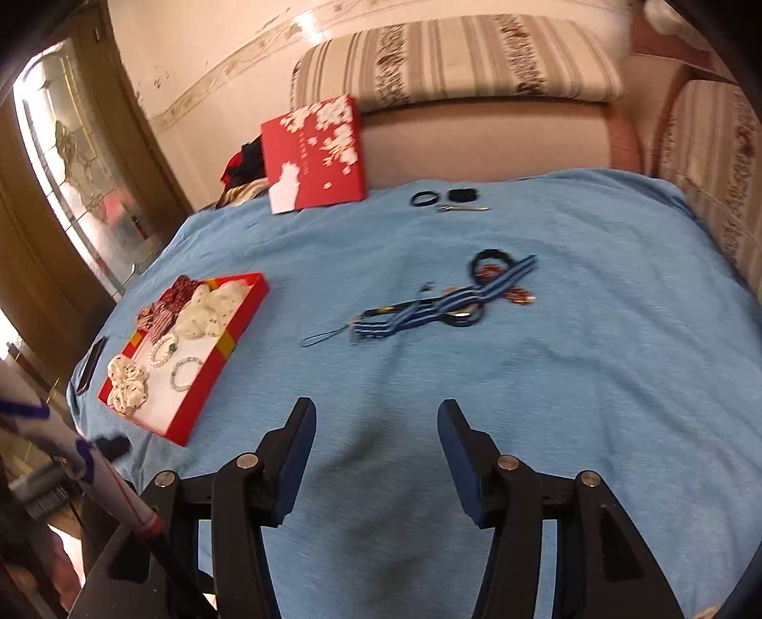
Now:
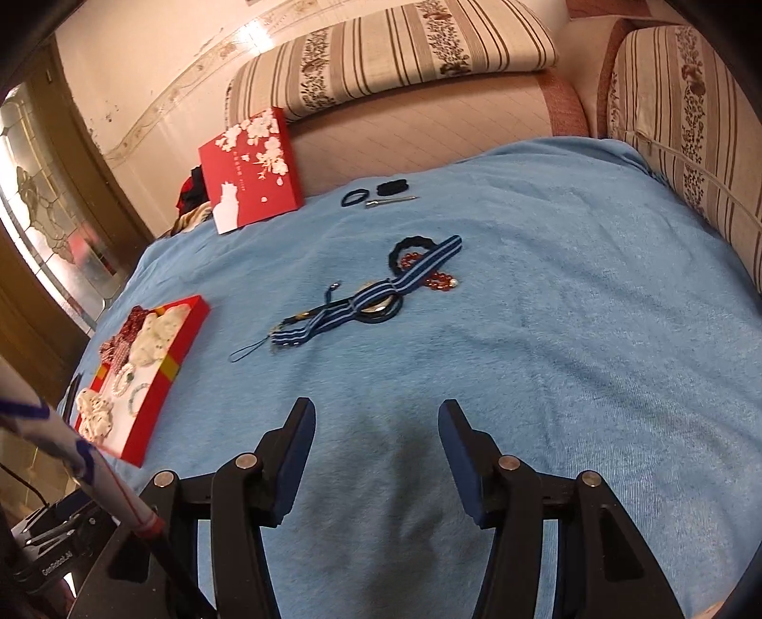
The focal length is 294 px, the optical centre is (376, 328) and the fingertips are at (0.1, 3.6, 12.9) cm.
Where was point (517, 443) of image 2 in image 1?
[587, 447]
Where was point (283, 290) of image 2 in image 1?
[358, 280]
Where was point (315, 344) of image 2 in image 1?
[400, 340]
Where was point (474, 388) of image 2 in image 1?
[553, 397]
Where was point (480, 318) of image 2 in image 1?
[555, 335]
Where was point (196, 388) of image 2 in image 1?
[257, 369]
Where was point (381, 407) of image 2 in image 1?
[472, 407]
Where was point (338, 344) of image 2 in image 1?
[424, 342]
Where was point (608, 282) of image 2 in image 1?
[659, 318]
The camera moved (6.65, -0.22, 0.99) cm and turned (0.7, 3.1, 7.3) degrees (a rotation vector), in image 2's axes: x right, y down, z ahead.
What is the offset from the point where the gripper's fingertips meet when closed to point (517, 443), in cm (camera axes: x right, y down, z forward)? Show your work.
In image 1: (587, 447)
Lens distortion: too large to triangulate
Depth: about 15.6 cm
Right of the camera: about 8.7 cm
Down from the camera: about 7.0 cm
Offset = (right, down, depth) - fingertips = (8.7, 7.0, 15.6) - (0.1, 3.6, 12.9) = (8.6, 3.4, 2.7) cm
Between the fingers? no
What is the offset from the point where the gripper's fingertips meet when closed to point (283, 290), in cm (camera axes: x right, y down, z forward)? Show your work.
In image 1: (358, 280)
Lens distortion: too large to triangulate
Depth: about 34.9 cm
Right of the camera: about -11.6 cm
Down from the camera: about -4.8 cm
Offset = (right, down, depth) - fingertips = (-11.6, -4.8, 34.9) - (0.1, 3.6, 12.9) = (-11.7, -8.4, 22.0) cm
Between the fingers? no
